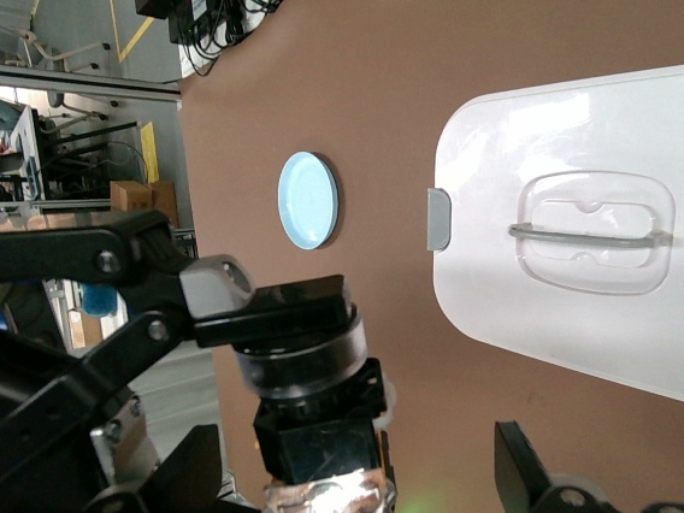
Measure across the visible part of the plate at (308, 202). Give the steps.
Real span ~ 18.0 cm
Edge pixels: (308, 153), (308, 248)
Apparent span = 248 - 153 = 95 px
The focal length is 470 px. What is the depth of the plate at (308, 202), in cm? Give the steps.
Depth = focal length * real span / apparent span = 470 * 18.0 / 95 = 89.1 cm
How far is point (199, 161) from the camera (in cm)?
125.6
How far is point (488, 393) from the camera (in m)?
0.654
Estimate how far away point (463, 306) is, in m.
0.473
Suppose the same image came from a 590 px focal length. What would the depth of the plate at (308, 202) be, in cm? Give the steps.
Depth = focal length * real span / apparent span = 590 * 18.0 / 95 = 111.8 cm
